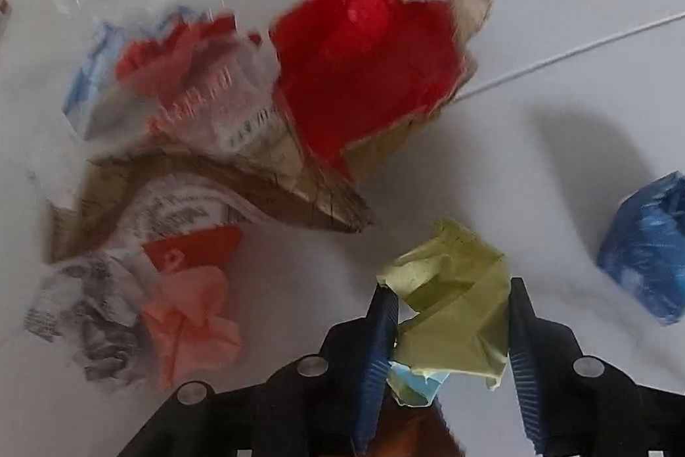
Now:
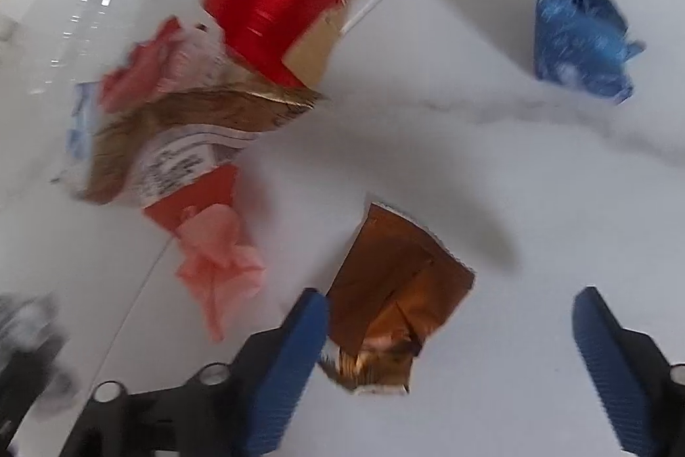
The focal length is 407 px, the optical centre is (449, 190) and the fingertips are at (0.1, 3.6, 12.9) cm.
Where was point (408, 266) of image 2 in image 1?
[397, 418]
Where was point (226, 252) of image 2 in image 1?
[203, 312]
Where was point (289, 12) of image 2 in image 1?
[358, 66]
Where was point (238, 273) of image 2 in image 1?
[209, 337]
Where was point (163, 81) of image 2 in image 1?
[192, 92]
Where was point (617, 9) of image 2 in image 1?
out of view
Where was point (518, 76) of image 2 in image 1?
[579, 256]
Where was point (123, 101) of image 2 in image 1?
[143, 90]
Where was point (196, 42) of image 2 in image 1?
[244, 61]
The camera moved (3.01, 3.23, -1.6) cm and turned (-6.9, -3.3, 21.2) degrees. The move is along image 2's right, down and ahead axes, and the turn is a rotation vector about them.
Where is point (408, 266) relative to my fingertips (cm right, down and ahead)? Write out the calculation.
Match in image 1: (397, 418)
Lens distortion: too large to triangulate
Depth ≈ 13.7 cm
Right of the camera = (x - centre x) × depth / focal length = (408 - 449) × 13.7 / 407 = -1.4 cm
Down from the camera = (y - centre y) × depth / focal length = (266 - 190) × 13.7 / 407 = 2.6 cm
From the fingertips = (right, down, depth) - fingertips = (-1.4, 2.6, 13.7) - (0.1, 3.6, 12.9) = (-1.5, -1.0, 0.8) cm
Between the fingers? maybe
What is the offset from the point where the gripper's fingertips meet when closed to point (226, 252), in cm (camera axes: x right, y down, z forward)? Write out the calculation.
Match in image 1: (203, 312)
Lens distortion: too large to triangulate
Depth ≈ 14.8 cm
Right of the camera ≈ -9.1 cm
Down from the camera ≈ 2.5 cm
From the fingertips = (right, down, depth) - fingertips = (-9.1, 2.5, 14.8) - (0.1, 3.6, 12.9) = (-9.2, -1.1, 1.9) cm
Between the fingers? no
